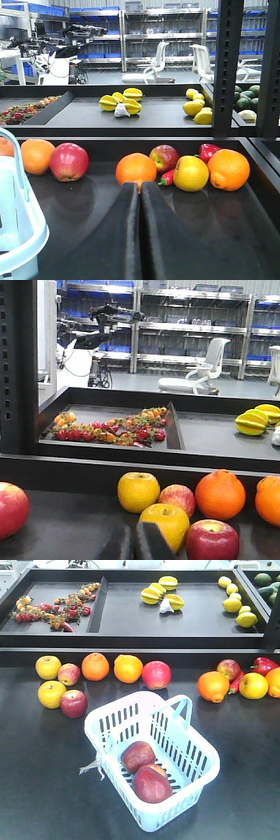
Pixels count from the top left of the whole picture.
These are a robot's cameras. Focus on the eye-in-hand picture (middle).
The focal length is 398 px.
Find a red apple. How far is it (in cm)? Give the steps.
Pixel: (211, 546)
Edges: (186, 547), (239, 547)
Size in the image = 239 − 186 = 53 px
Physical size ≈ 7.6 cm
Distance from the camera = focal length × physical size / size in the image = 398 × 7.6 / 53 = 57.1 cm
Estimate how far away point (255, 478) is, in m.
0.807
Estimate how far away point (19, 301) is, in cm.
78.2
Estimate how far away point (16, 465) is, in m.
0.829
